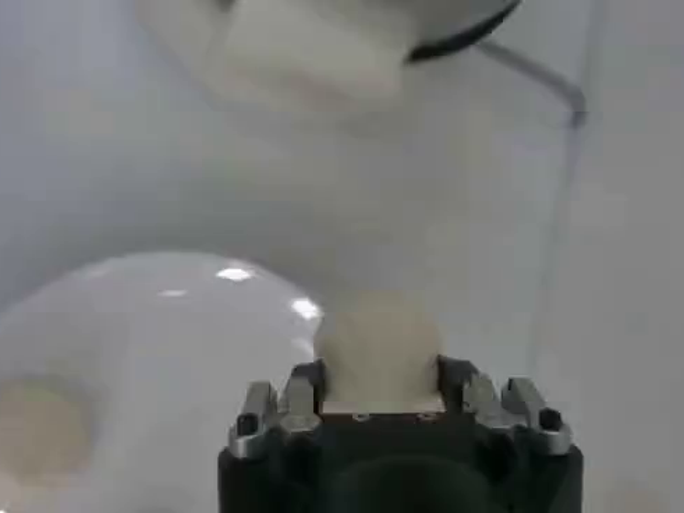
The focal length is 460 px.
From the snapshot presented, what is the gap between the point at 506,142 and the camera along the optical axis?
18.11 inches

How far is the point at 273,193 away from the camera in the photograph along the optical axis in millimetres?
384

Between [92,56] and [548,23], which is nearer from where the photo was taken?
[92,56]

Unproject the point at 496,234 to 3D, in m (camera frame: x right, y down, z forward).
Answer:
(0.156, -0.022, 0.451)

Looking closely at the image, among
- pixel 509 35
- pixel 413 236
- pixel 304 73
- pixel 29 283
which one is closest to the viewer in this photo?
pixel 304 73

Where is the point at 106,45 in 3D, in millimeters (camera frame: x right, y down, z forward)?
(-177, -159, 350)

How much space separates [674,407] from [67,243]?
2.149 ft

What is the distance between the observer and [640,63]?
1.733ft

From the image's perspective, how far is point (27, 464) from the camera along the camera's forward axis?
12.48 inches

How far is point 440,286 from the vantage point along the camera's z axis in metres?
0.429

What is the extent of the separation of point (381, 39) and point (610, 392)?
47.3 cm

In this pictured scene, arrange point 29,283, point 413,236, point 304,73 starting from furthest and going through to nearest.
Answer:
1. point 413,236
2. point 29,283
3. point 304,73

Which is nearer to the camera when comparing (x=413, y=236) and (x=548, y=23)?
(x=413, y=236)

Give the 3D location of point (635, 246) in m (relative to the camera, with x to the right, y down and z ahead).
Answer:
(0.343, -0.012, 0.511)

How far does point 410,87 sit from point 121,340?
33.0 centimetres

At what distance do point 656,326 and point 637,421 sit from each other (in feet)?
0.370

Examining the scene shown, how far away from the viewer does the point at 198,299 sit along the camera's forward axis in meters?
0.352

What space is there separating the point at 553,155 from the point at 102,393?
475 millimetres

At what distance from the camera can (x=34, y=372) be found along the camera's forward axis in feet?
1.044

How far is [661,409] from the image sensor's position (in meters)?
0.513

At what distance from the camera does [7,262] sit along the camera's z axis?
324 millimetres

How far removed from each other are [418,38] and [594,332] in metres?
0.405

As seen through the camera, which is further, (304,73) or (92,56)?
(92,56)
